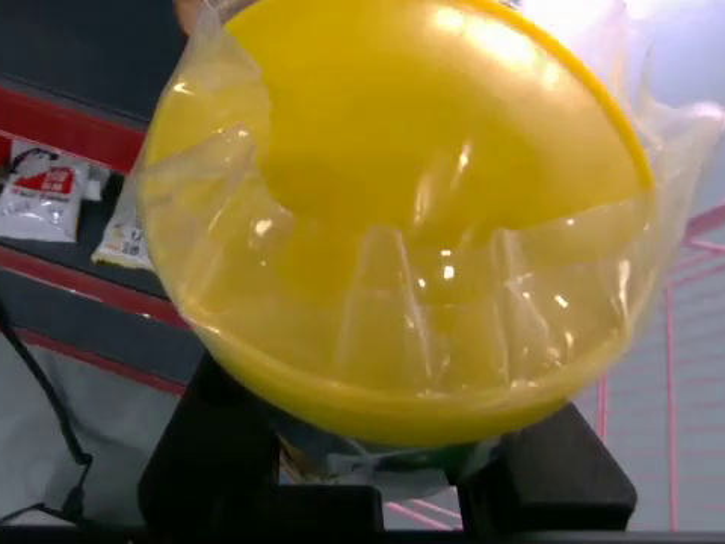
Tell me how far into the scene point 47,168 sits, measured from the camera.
726 millimeters

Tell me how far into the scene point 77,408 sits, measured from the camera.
1092 millimeters

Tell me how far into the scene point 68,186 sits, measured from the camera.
725 millimeters

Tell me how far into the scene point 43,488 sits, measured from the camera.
1010 millimeters

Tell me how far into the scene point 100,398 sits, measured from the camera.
1110 millimeters

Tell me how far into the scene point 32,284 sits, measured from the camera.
1074 millimeters

